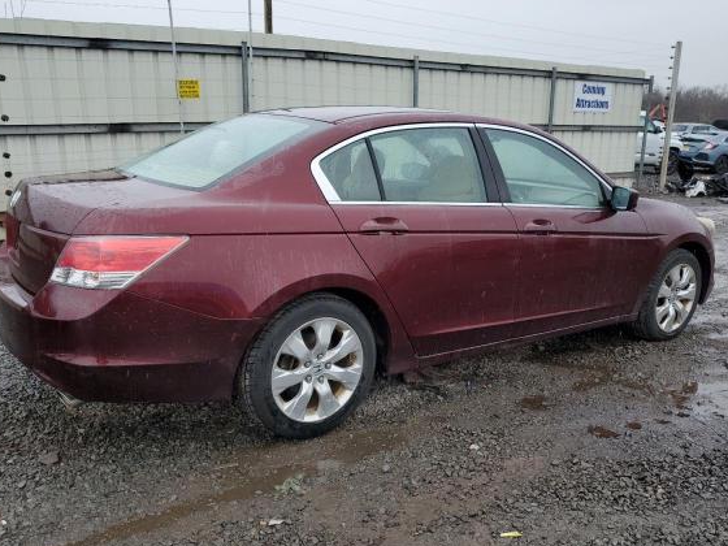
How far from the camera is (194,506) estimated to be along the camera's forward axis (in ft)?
8.89

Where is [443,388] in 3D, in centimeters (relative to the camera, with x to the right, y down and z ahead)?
(46, 67, 396)

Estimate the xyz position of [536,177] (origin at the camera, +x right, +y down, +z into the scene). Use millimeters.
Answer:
(1020, -566, 4053)

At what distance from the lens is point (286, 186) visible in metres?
3.05

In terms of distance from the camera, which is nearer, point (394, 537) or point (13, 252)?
point (394, 537)

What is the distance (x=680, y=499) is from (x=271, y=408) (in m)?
1.78

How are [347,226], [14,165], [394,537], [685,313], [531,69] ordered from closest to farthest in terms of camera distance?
[394,537] < [347,226] < [685,313] < [14,165] < [531,69]

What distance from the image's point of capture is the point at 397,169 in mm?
3451

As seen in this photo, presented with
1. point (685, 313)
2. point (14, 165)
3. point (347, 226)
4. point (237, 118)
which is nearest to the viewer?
point (347, 226)

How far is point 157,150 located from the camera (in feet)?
12.7

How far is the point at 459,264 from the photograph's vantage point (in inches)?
140

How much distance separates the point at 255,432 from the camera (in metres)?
3.29

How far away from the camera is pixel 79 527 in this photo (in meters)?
2.53

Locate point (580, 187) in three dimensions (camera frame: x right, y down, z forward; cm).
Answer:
(135, -53, 427)

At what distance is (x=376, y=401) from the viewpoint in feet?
12.3

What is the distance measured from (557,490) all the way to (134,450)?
1.87 meters

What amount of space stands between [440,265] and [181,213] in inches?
53.0

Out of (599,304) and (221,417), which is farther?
(599,304)

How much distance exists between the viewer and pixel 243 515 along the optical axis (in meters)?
2.65

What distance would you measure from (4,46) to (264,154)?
6.01 meters

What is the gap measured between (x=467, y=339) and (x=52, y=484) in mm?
2122

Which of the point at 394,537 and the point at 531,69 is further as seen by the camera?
the point at 531,69

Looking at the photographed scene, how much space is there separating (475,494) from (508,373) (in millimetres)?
1483
